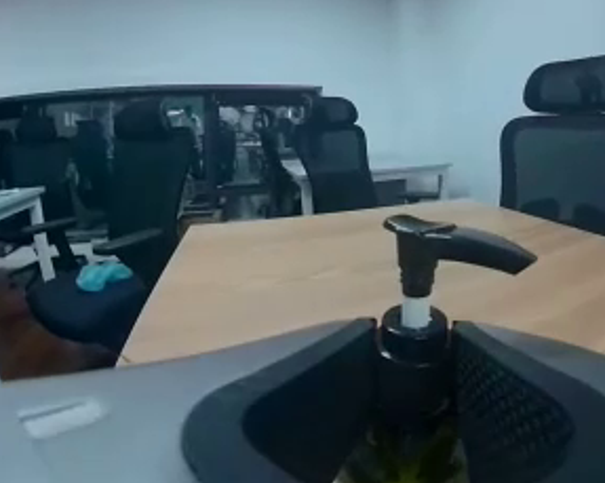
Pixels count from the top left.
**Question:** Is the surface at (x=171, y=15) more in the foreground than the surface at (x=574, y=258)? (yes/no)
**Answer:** no

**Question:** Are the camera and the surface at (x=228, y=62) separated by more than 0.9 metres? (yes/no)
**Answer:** yes

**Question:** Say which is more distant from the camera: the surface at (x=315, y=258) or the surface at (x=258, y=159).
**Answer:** the surface at (x=258, y=159)

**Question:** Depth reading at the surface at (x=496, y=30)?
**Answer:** 1.28 metres

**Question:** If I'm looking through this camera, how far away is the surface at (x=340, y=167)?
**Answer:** 1.35 metres

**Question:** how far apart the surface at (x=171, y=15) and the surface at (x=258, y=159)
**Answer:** 1.22 metres

